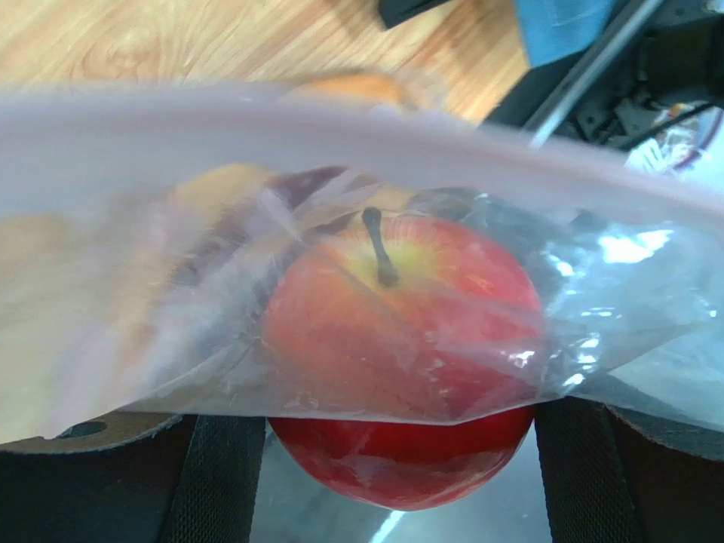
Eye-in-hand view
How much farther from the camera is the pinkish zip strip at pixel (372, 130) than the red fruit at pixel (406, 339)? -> About 206 mm.
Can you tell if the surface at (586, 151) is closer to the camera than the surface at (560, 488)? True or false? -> False.
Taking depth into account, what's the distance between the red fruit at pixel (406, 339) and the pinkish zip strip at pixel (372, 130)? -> About 228 mm.
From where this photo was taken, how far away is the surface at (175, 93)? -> About 263 mm.
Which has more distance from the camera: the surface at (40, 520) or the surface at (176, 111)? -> The surface at (176, 111).
